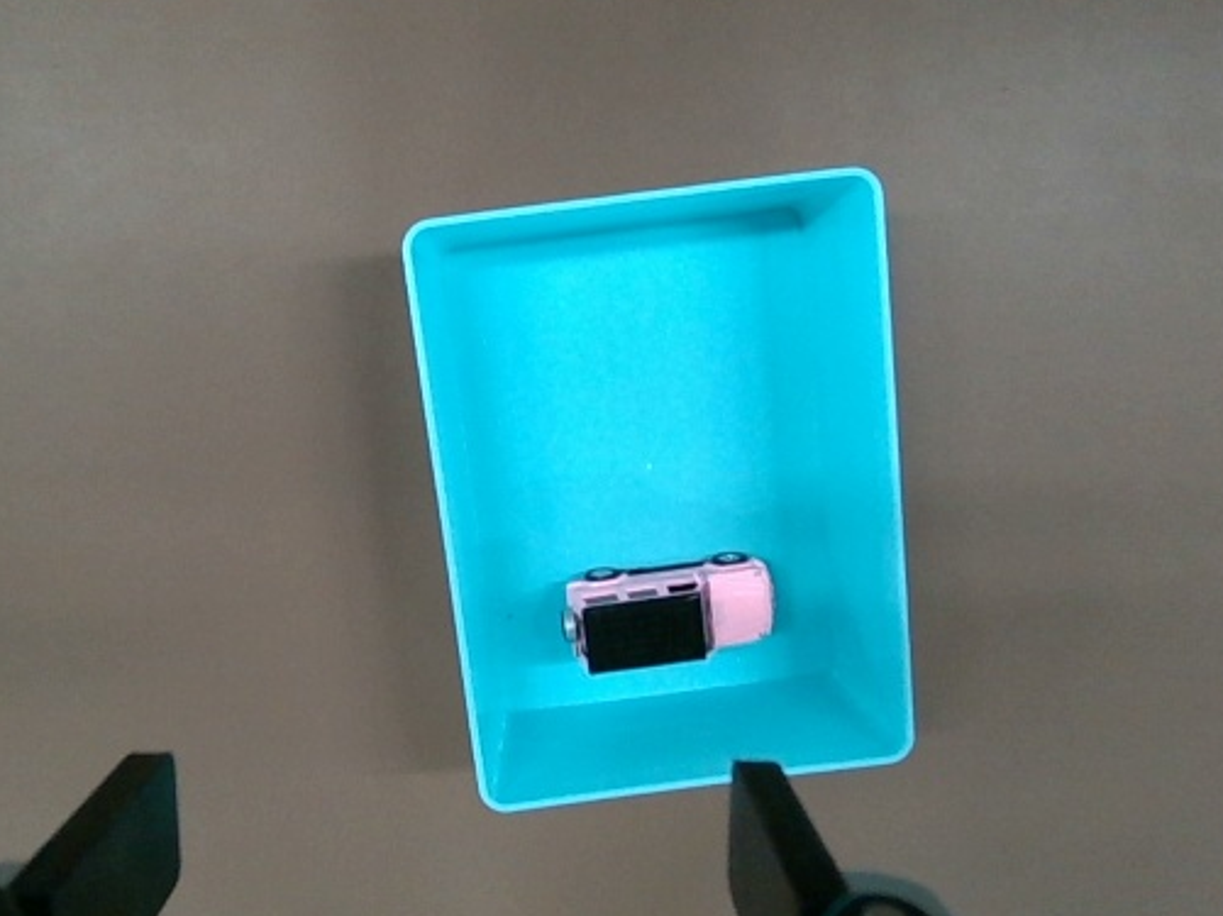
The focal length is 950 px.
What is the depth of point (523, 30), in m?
0.55
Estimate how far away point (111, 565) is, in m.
0.59
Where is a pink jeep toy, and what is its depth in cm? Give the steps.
Pixel: (672, 614)
Edge pixels: (564, 625), (772, 598)
Apparent size = sqrt((772 - 564)^2 + (625 - 598)^2) = 210 px
Actual size ≈ 12.6 cm
Depth = focal length * actual size / apparent size = 950 * 12.6 / 210 = 57.0 cm
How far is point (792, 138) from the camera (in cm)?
55.6
